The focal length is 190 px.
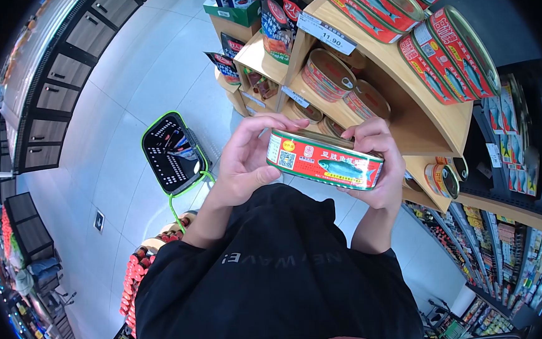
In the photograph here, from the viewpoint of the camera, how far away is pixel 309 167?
0.20 metres

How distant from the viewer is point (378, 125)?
197mm

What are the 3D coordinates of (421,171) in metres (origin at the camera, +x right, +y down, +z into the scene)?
(0.492, -0.005, 0.491)

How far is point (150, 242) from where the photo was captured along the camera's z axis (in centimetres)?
93.8

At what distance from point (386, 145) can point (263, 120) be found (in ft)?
0.45

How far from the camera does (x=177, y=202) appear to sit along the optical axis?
166.9 centimetres

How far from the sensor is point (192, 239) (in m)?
0.35

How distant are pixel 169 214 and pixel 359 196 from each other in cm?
179.2

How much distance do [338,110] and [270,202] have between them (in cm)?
35.4

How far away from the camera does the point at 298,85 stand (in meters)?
0.55

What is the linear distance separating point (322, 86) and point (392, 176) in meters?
0.38

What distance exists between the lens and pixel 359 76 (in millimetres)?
495

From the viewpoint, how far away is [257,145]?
25.2cm

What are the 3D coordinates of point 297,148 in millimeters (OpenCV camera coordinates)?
(28, -22, 198)

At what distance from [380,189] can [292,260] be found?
175 millimetres

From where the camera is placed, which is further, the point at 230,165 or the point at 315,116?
the point at 315,116

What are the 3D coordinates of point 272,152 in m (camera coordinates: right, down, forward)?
(0.002, -0.019, 0.214)

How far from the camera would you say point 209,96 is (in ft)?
4.91

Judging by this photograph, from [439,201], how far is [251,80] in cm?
88.7
